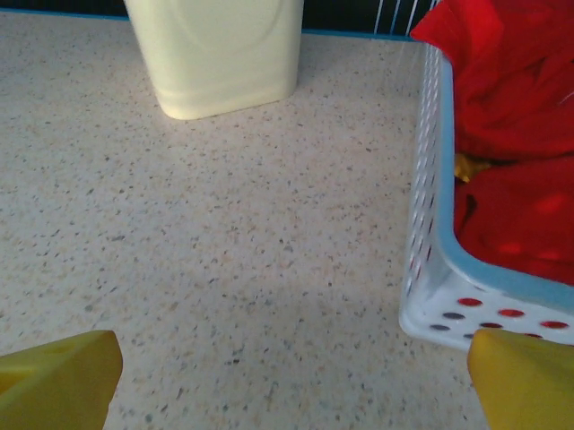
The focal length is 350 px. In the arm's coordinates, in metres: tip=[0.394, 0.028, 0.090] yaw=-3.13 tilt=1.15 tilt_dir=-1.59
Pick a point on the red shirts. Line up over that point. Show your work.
Red shirts: pixel (520, 134)
Spot straight below the gripper: (285, 410)
Gap right in the picture ≈ 0.111 m
Gap up in the picture ≈ 0.105 m
Picture right, in the arm's axes = (cos(yaw), sin(yaw)) = (cos(-3.13), sin(-3.13)) = (-1.000, -0.012)
Picture up, in the arm's axes = (-sin(yaw), cos(yaw)) = (0.012, -1.000)
Move = gap right · picture right + gap up · picture up = 0.111 · (-1.000, -0.012) + 0.105 · (0.012, -1.000) = (-0.110, -0.106) m
Target = tip + move = (0.394, 0.028) + (-0.110, -0.106) = (0.284, -0.078) m
Distance to move = √((-0.110)² + (-0.106)²) = 0.153 m
Lined up before moving (within 0.02 m)? 0.153 ≥ 0.02, so no
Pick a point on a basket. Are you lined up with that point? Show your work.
Basket: pixel (435, 225)
Spot straight below the gripper: (285, 410)
Gap right in the picture ≈ 0.048 m
Gap up in the picture ≈ 0.040 m
Picture right, in the arm's axes = (cos(yaw), sin(yaw)) = (cos(-3.13), sin(-3.13)) = (-1.000, -0.012)
Picture up, in the arm's axes = (-sin(yaw), cos(yaw)) = (0.012, -1.000)
Move = gap right · picture right + gap up · picture up = 0.048 · (-1.000, -0.012) + 0.040 · (0.012, -1.000) = (-0.048, -0.041) m
Target = tip + move = (0.394, 0.028) + (-0.048, -0.041) = (0.346, -0.013) m
Distance to move = √((-0.048)² + (-0.041)²) = 0.063 m
Lined up (within 0.02 m)? 0.063 ≥ 0.02, so no
